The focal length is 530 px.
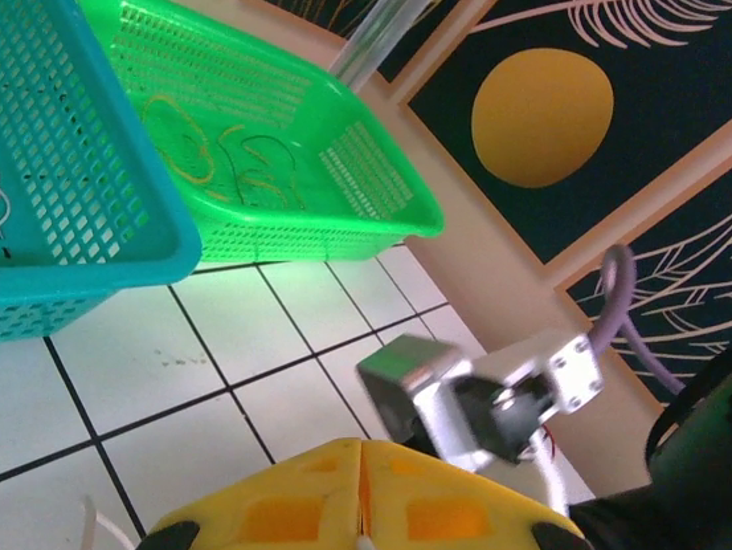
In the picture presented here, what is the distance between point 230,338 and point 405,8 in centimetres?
57.0

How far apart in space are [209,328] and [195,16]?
30.2 cm

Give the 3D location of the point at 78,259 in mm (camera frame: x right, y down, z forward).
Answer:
(-172, -9, 306)

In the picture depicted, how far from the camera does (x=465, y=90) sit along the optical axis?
73.1 centimetres

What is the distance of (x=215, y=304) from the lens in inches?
16.07

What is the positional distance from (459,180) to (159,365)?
20.70 inches

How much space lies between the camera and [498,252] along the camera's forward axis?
0.73 m

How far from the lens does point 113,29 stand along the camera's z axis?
1.432 ft

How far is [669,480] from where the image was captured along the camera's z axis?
0.18 meters

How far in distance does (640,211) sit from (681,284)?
0.10m

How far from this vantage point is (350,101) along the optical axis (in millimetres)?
652

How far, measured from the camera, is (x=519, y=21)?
684 mm

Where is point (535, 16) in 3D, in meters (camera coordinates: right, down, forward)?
(0.217, -0.331, 0.674)

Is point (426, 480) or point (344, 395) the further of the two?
point (344, 395)

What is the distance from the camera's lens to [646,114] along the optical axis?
0.62 m

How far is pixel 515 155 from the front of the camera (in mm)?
705

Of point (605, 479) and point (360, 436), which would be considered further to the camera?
point (605, 479)

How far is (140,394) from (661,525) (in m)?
0.28

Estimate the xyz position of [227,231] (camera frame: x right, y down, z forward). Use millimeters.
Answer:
(-101, -32, 377)

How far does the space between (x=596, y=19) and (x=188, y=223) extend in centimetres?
58.9

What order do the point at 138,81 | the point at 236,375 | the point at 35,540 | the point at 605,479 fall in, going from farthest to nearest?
the point at 605,479, the point at 138,81, the point at 236,375, the point at 35,540

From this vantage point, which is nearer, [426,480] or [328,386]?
[426,480]

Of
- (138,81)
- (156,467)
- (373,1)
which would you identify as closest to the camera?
(156,467)
